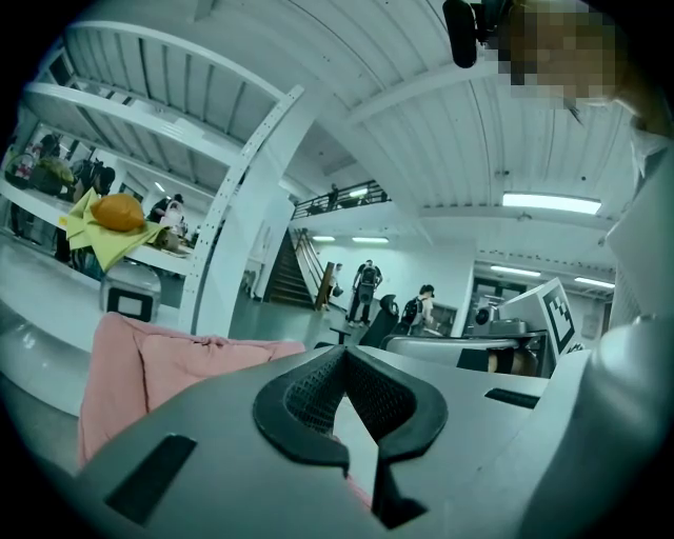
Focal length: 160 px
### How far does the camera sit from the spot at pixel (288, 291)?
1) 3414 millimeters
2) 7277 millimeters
1)

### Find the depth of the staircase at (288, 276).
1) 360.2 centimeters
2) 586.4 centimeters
1)

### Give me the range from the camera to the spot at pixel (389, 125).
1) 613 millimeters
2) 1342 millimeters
2)

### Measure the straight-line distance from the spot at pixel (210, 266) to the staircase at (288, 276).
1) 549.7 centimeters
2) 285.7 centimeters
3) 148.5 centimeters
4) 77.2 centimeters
2)

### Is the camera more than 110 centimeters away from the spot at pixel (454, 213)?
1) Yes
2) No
1)

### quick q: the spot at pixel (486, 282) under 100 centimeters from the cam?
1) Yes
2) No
2)

